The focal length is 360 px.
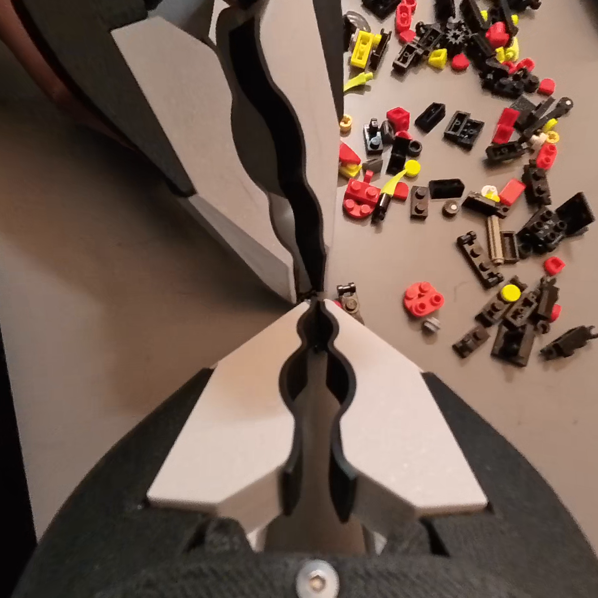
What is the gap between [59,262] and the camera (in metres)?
0.173

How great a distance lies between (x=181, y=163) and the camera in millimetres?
111

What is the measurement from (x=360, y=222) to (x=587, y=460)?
0.149 metres

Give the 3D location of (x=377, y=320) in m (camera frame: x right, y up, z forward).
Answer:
(0.037, -0.011, 0.166)

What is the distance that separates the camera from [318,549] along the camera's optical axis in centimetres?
13.5

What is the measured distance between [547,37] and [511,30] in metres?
0.029

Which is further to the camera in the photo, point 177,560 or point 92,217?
point 92,217

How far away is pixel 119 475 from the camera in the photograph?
0.067m

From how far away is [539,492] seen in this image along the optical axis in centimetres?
6.0

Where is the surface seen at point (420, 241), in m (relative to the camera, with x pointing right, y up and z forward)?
(0.060, 0.027, 0.178)

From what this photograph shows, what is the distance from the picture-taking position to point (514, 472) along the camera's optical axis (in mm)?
64

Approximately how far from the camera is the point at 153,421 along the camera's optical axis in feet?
0.259

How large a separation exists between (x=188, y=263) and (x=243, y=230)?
0.186 ft

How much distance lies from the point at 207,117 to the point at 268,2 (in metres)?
0.039

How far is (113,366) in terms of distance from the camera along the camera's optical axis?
158 millimetres

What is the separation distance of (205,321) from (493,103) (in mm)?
192

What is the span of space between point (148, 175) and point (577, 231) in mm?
211

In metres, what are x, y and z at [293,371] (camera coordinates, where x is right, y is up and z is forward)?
(-0.001, -0.021, 0.099)

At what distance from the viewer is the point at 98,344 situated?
0.161 m
